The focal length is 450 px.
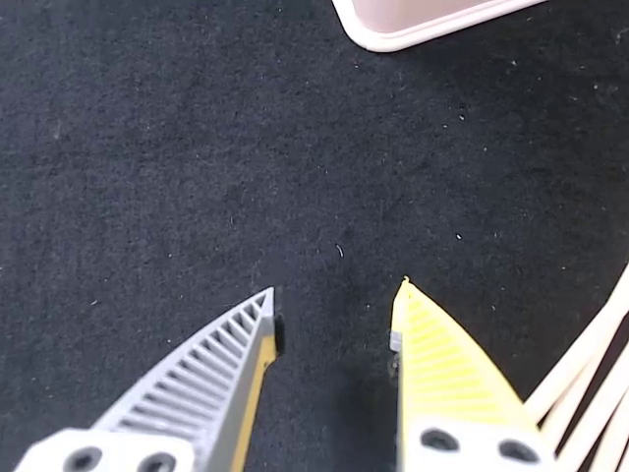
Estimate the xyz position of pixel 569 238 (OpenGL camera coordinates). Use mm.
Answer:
(94, -3, -159)

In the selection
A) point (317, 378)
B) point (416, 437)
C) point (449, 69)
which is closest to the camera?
point (416, 437)

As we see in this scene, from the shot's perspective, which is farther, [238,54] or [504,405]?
[238,54]

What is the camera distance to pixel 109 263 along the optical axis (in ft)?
0.569

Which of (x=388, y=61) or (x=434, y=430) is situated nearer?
(x=434, y=430)

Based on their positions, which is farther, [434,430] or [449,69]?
[449,69]

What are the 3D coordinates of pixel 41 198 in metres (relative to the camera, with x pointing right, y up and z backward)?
(-0.108, 0.013, -0.185)

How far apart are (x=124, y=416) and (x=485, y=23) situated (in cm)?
19.7

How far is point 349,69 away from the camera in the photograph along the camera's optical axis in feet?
0.625

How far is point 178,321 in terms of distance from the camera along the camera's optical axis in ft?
0.537

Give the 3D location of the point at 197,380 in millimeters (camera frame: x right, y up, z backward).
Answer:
(-22, -31, -92)

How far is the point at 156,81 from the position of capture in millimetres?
198

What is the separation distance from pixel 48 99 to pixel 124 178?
0.057 metres

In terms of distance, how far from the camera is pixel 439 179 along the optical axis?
171 mm

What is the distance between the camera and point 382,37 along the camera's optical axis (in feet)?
0.618

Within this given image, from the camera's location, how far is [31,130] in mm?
196

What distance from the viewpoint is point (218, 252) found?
17.0 centimetres

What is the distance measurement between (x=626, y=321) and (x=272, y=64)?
0.540 ft

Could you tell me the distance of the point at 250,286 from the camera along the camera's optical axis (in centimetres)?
16.5

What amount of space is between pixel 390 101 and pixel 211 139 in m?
0.075

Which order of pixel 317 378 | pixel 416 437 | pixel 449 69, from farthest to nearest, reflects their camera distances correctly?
pixel 449 69, pixel 317 378, pixel 416 437

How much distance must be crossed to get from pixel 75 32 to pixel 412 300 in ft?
0.650

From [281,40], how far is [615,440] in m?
0.192
